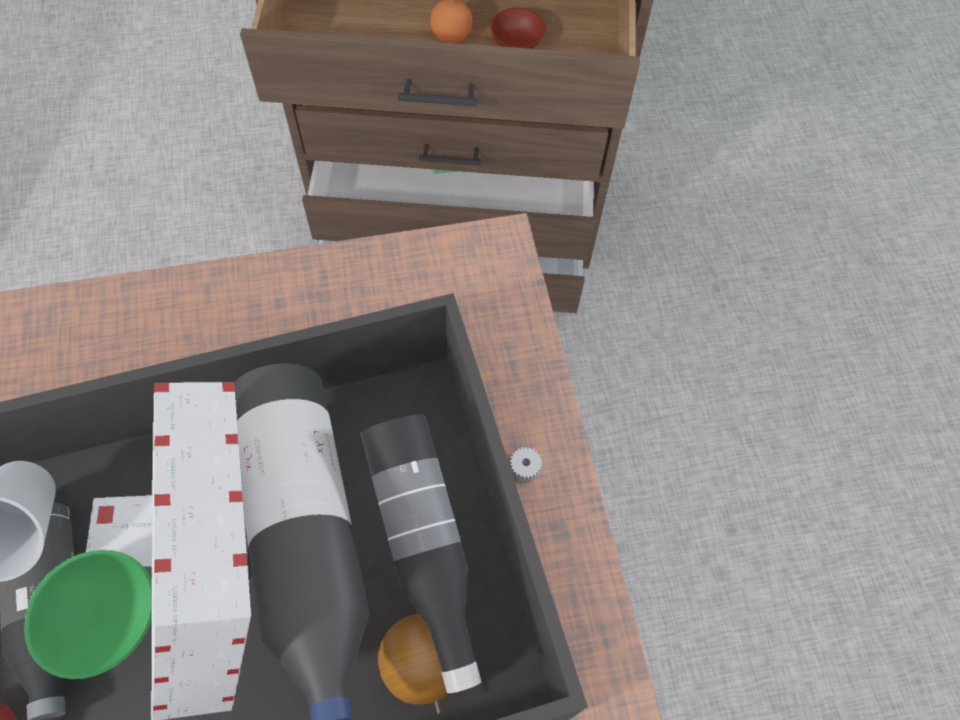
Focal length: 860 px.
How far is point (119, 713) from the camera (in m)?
0.788
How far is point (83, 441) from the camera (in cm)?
88.6
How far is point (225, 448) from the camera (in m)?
0.663
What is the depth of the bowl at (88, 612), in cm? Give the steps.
Physical span ≈ 10.6 cm
Edges: (88, 552), (88, 676)
Span in pixels = 676 − 552 = 124 px
Distance from the camera = focal length × physical span / span in pixels = 860 × 10.6 / 124 = 73.5 cm
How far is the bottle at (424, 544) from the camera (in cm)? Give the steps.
Physical span ≈ 23.0 cm
Edges: (391, 420), (464, 689)
Span in pixels = √((464 − 391)² + (689 − 420)²) = 279 px
Distance from the camera = focal length × physical span / span in pixels = 860 × 23.0 / 279 = 70.9 cm
